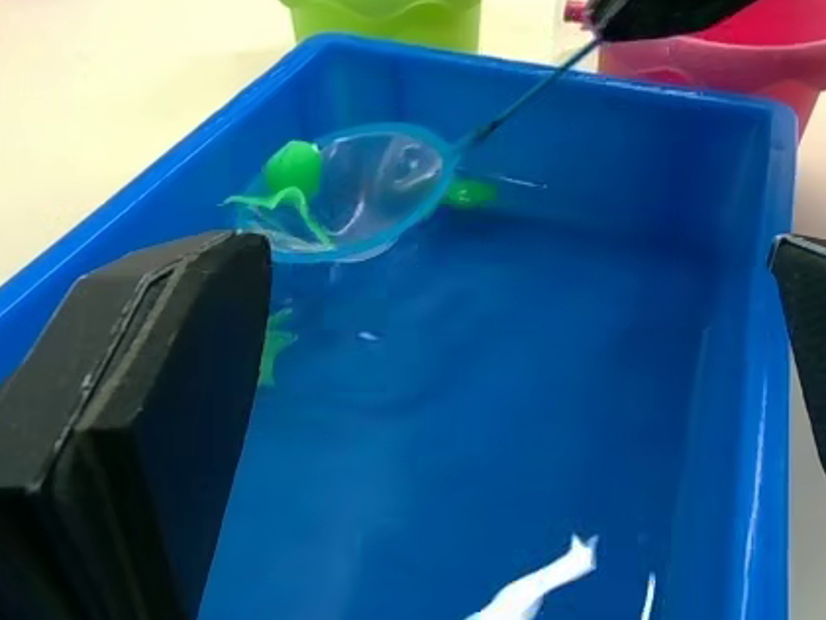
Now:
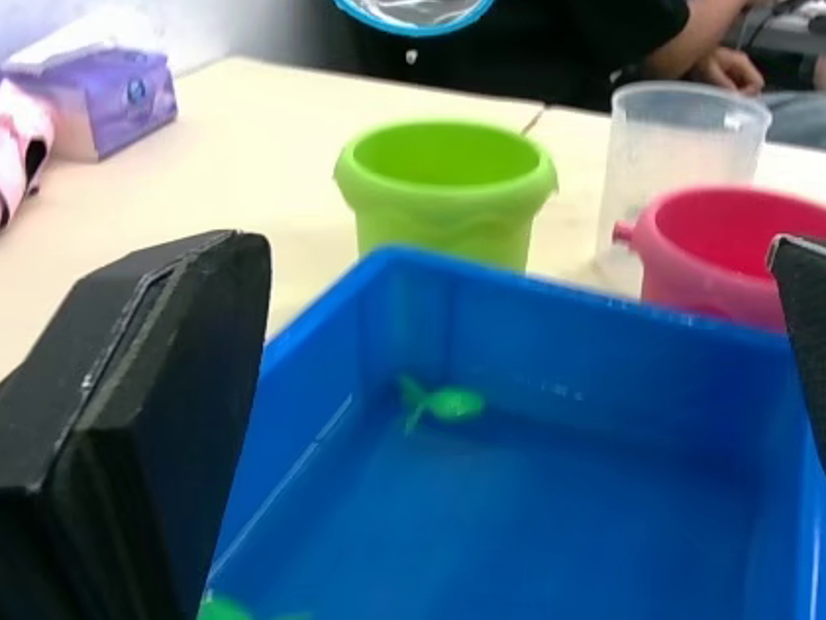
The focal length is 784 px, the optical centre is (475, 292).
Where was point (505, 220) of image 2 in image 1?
[449, 5]
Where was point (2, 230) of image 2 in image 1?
out of view
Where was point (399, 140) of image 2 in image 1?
out of view
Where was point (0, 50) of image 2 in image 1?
out of view
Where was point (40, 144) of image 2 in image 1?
out of view
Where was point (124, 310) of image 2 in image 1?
on the gripper
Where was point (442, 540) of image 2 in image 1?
[402, 327]
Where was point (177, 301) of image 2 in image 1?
on the gripper
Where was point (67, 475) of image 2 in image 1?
on the gripper
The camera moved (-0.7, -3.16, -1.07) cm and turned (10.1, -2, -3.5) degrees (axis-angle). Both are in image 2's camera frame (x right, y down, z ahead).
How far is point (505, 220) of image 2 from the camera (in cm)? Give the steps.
In image 1: (449, 5)
Lens distortion: small
Corrected for the turn = (449, 5) rotated by (-10.1, 2, 3.5) degrees = (490, 153)
Parallax in y = 153 − 220 = -67 px
Pixels from centre = 153 − 292 = -139 px
Depth = (focal length × move down − pixels from centre × move ahead) / parallax = (784 × (-3.16) − (-139) × (-1.07)) / (-67) = (-2477.44 − 148.73) / (-67) = -2626.17 / (-67) = 39.2 cm
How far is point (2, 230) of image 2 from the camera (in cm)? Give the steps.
In image 1: out of view, so can't triangulate
Depth ≈ 53.9 cm
